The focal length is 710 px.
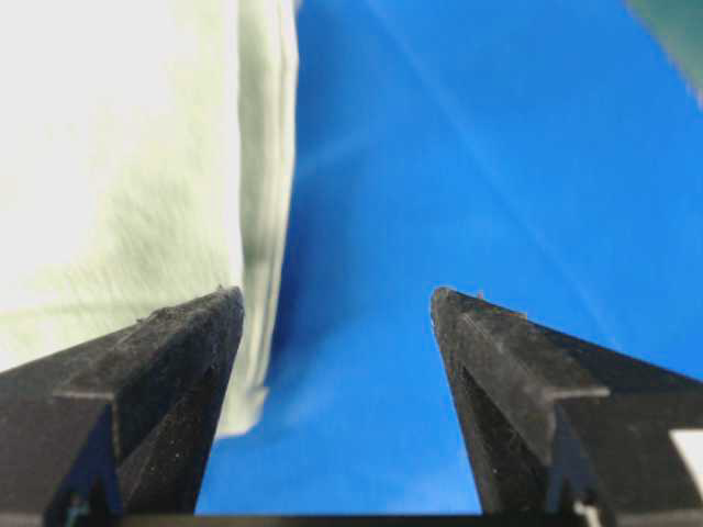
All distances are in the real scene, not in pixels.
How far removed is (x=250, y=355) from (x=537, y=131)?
0.21 metres

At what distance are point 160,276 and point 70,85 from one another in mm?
99

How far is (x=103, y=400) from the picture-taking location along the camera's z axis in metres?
0.09

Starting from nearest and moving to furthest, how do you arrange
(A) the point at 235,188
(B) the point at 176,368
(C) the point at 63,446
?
1. (C) the point at 63,446
2. (B) the point at 176,368
3. (A) the point at 235,188

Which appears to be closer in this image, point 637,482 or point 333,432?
point 637,482

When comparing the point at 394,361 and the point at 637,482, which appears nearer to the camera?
the point at 637,482

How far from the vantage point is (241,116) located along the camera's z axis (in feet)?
1.06

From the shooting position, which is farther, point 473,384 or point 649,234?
point 649,234

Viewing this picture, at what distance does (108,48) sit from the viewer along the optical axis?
327 millimetres

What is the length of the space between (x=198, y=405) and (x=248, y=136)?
21.5cm

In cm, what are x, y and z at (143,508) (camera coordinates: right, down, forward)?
(-3.2, 3.6, 11.1)

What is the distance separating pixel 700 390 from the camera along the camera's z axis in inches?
3.54

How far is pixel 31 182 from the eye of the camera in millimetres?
314

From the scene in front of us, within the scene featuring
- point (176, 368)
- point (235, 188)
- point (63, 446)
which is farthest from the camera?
point (235, 188)

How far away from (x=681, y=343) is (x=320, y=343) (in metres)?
0.18

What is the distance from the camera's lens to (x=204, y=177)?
315 mm

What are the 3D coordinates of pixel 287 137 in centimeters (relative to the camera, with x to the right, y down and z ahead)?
(-2.8, -6.3, 33.3)

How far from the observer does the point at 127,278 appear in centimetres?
31.0

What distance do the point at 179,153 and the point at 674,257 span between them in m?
0.25

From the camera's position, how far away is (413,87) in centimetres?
40.8

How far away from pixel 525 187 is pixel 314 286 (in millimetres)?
127

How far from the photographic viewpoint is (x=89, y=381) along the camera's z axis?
0.09 m

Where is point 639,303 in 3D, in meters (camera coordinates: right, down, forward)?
(0.148, 0.015, 0.362)
